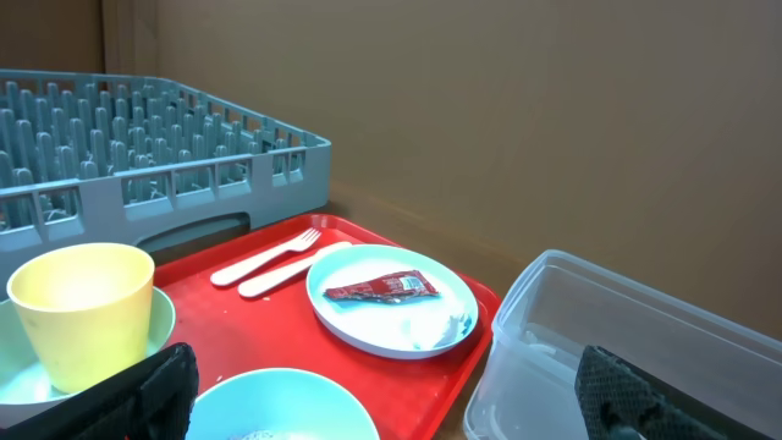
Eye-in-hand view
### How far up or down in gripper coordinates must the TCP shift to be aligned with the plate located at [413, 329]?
192mm down

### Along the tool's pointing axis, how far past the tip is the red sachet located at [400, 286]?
298mm

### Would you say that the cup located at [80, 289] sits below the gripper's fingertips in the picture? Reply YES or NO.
NO

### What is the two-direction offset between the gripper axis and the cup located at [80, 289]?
214mm left, 86mm down

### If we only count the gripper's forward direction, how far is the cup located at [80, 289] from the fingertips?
154mm

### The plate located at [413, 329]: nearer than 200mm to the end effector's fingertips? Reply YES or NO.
NO

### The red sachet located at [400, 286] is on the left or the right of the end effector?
right

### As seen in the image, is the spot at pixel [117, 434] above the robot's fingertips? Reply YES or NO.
NO

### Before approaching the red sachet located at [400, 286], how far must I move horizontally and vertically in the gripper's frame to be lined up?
12mm right, 180mm down

